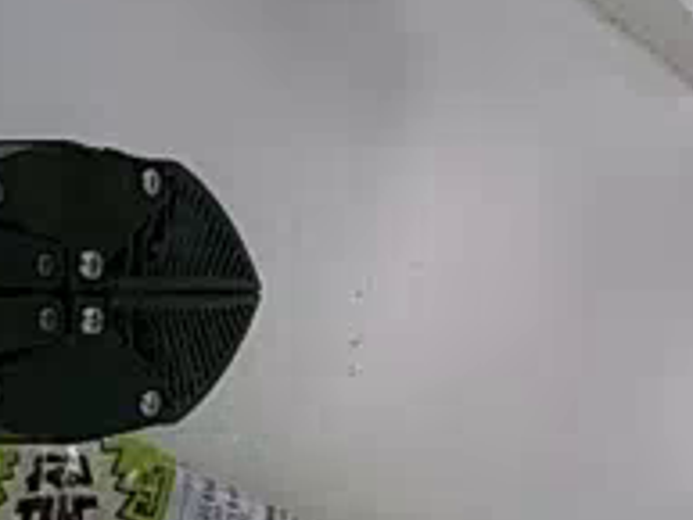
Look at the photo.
**Please verify whether the lens is less than 30 cm from point (655, 403).
(A) No (B) Yes**
(A)

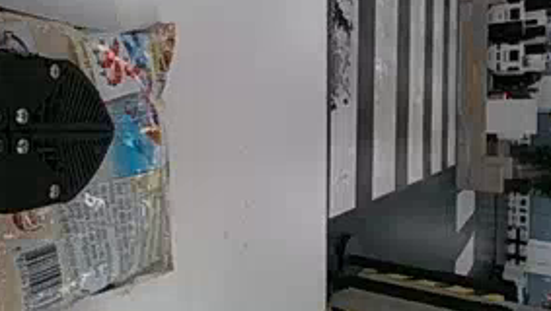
**Please verify whether the lens is less than 2700 cm from point (540, 96).
(A) No (B) Yes**
(B)

